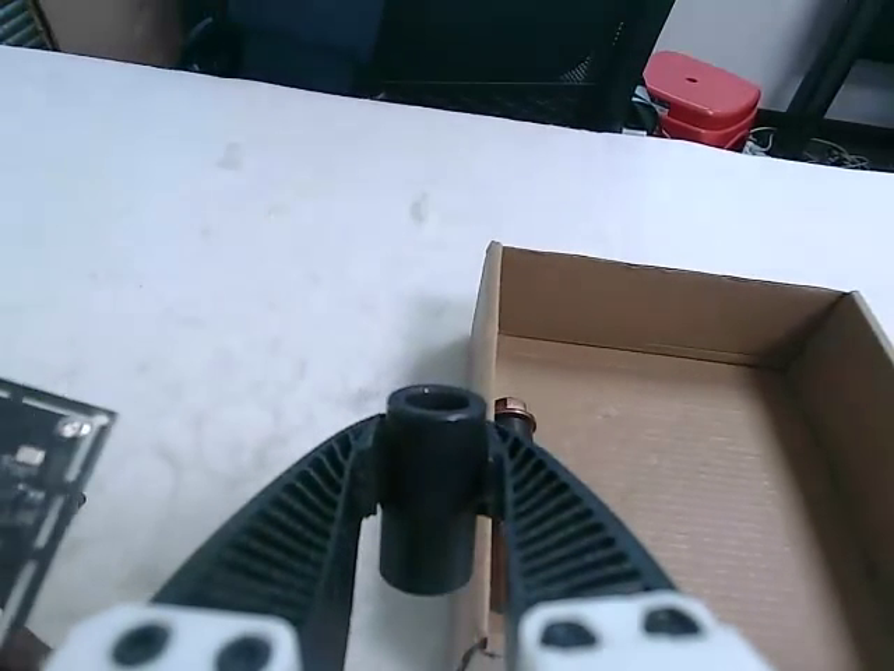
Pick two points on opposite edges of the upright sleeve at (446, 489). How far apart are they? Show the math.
True size ≈ 2.1 cm
Edge pixels: (376, 489), (485, 489)
Size in pixels = 485 - 376 = 109 px
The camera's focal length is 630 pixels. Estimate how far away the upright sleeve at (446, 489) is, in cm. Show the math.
Distance = focal length · true size / size in pixels = 630 · 2.1 / 109 = 12.1 cm
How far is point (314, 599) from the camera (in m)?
0.084
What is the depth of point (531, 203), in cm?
35.7
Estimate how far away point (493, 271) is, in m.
0.234
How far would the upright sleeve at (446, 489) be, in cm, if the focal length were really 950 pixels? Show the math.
Distance = focal length · true size / size in pixels = 950 · 2.1 / 109 = 18.3 cm
